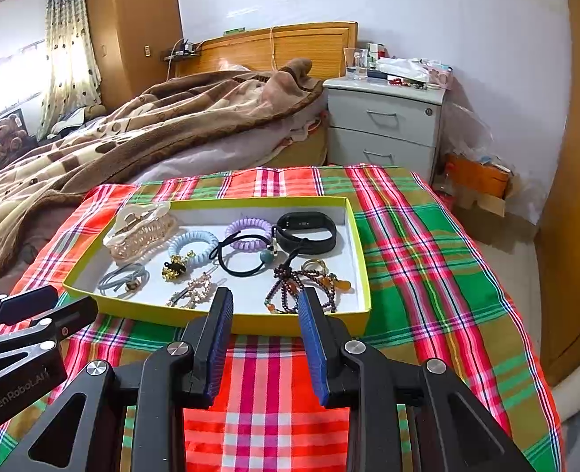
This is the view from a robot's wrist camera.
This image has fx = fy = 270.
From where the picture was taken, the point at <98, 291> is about 9.1 in away.
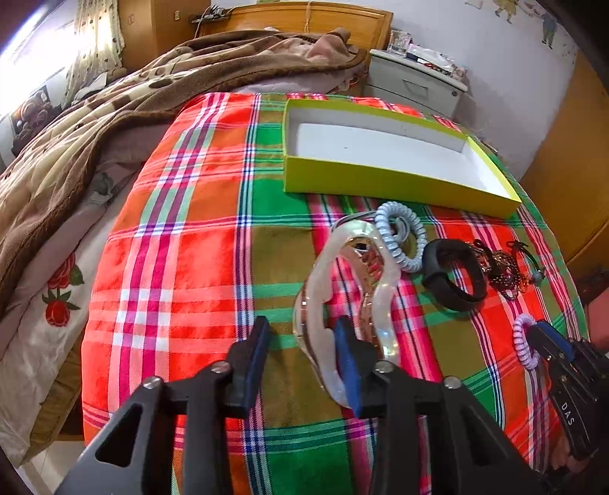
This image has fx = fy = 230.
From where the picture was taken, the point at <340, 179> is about 6.8 in away.
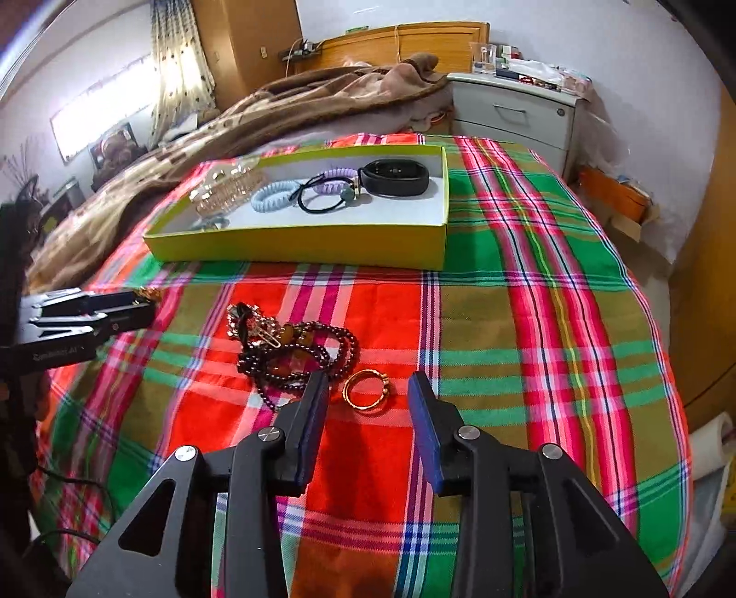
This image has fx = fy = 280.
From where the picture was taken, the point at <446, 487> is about 2.5 in away.
